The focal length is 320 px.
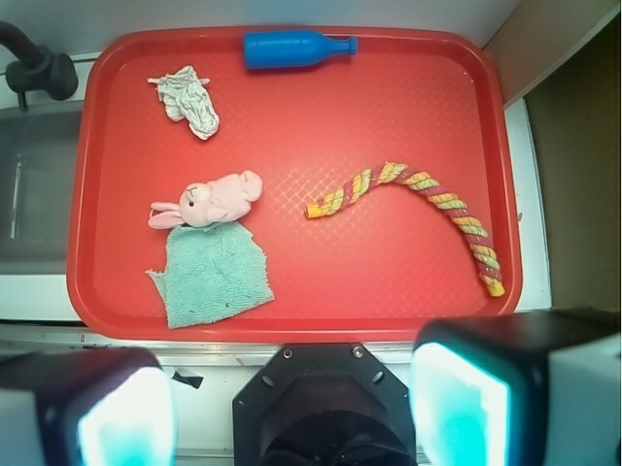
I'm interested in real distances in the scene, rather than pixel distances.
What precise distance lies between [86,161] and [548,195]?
45.0cm

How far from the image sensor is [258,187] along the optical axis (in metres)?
0.27

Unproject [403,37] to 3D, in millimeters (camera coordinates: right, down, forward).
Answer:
(109, -203, 311)

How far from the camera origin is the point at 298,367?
0.860ft

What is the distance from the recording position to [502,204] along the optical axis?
0.970 feet

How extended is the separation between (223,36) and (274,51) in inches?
2.35

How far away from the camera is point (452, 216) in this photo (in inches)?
11.67

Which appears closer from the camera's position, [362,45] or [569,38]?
[569,38]

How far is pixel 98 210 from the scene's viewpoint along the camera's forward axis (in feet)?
0.97

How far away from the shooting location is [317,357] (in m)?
0.27

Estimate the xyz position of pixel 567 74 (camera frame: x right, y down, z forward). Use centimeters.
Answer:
(25.3, -15.3, 26.8)

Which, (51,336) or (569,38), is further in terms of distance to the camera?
(51,336)

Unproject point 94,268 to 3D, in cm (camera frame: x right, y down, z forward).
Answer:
(-18.5, 2.8, 28.8)

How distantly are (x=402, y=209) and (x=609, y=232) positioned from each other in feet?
0.57

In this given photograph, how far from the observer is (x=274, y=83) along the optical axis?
312 millimetres

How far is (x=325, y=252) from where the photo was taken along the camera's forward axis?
0.961 ft

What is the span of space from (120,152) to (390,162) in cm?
25.6

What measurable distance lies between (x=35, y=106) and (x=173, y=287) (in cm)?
24.7

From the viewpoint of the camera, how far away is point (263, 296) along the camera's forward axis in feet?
0.93

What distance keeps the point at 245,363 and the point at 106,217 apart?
0.19m
